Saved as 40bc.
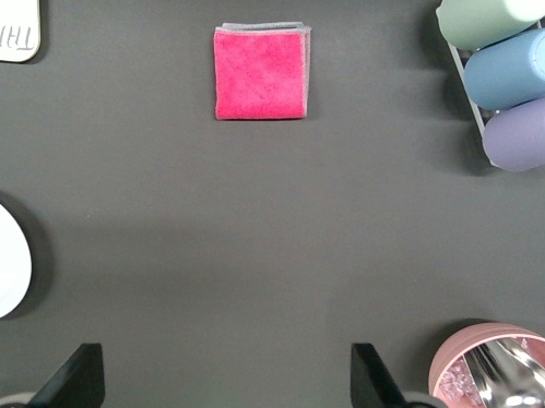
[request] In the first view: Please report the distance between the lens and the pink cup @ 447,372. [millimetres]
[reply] 607 mm
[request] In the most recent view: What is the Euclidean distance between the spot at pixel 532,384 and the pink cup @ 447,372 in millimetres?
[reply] 103 mm
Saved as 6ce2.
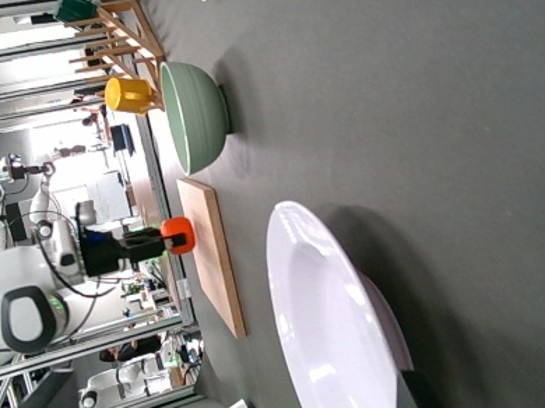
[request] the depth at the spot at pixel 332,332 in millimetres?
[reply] 408 mm
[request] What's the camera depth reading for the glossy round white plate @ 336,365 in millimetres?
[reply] 413 mm
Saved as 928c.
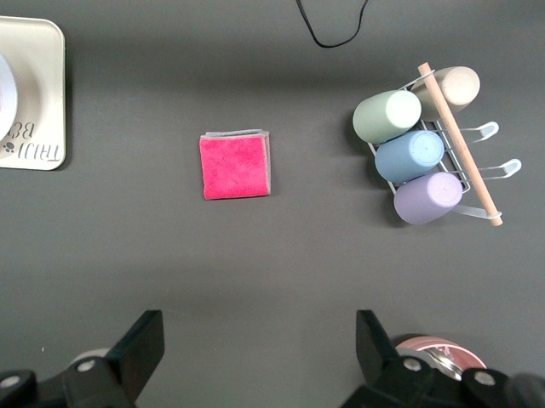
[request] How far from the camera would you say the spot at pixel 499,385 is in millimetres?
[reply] 91 mm
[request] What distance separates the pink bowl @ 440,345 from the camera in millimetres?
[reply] 576 mm
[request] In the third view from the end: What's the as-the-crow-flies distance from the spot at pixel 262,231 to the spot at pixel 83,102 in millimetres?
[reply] 312 mm
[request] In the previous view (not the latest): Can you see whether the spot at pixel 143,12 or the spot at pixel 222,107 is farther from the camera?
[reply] the spot at pixel 143,12
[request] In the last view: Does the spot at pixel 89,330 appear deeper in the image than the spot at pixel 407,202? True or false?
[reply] true
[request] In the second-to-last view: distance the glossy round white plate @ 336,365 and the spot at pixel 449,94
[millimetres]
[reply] 252 mm
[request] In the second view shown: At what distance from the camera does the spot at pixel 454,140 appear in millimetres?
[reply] 230 mm
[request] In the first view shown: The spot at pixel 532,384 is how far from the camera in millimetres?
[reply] 575 mm
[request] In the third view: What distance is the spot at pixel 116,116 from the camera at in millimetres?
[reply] 606 mm
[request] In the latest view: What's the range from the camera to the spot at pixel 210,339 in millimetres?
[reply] 647 mm
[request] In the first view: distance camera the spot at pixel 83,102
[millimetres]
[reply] 578 mm
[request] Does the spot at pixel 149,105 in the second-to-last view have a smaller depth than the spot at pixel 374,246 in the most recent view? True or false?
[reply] false
